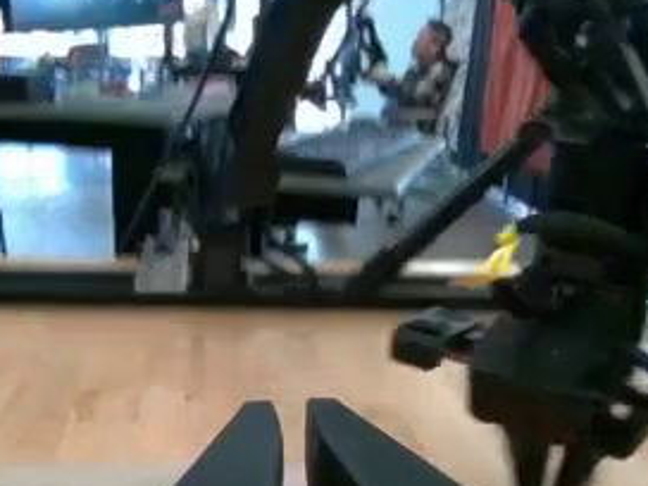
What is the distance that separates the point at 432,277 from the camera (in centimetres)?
84.0

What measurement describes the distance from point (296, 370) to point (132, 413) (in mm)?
147

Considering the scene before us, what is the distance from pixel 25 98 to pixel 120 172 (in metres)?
0.227

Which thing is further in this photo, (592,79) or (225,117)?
(225,117)

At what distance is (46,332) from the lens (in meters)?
0.664

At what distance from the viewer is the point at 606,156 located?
1.150ft

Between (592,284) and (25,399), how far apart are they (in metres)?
0.390

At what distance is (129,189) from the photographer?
1169mm

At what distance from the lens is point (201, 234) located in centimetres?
74.7

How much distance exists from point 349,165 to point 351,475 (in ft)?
3.395

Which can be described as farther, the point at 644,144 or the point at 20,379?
the point at 20,379

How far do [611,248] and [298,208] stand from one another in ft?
2.456

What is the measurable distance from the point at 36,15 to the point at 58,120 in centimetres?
18.0

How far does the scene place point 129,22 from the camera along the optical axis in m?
1.535

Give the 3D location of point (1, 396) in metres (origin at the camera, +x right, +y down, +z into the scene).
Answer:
(-0.238, 0.113, 0.536)

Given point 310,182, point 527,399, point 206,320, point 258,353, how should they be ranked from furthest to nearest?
point 310,182, point 206,320, point 258,353, point 527,399

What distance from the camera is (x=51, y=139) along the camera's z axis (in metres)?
1.185

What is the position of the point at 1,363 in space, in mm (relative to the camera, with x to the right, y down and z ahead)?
(-262, 97, 593)

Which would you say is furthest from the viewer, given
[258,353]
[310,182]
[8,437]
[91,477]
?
[310,182]

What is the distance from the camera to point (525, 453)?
40.9 centimetres

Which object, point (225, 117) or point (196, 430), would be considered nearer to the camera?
point (196, 430)

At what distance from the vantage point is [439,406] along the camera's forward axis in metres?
0.577

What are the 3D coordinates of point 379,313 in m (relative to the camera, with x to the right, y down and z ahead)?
(0.052, 0.070, 0.772)
